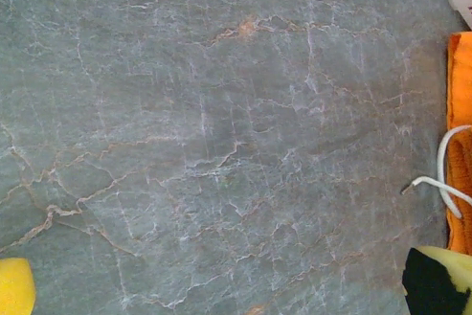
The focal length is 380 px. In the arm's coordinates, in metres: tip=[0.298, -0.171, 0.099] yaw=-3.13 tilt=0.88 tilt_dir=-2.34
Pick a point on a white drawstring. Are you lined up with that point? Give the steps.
White drawstring: pixel (444, 189)
Going straight down, the gripper lands at: (84, 231)
Offset right in the picture ≈ 0.365 m
Offset up in the picture ≈ 0.009 m
Picture right, in the arm's axes = (cos(yaw), sin(yaw)) = (cos(-3.13), sin(-3.13)) = (-1.000, -0.012)
Picture up, in the arm's axes = (-sin(yaw), cos(yaw)) = (0.012, -1.000)
Move = offset right * picture right + offset up * picture up = 0.365 * (-1.000, -0.012) + 0.009 * (0.012, -1.000) = (-0.365, -0.013) m
Goal = tip + move = (0.298, -0.171) + (-0.365, -0.013) = (-0.067, -0.184) m
Distance to move = sqrt((-0.365)^2 + (-0.013)^2) = 0.365 m
Lined up (within 0.02 m)? 0.365 >= 0.02, so no
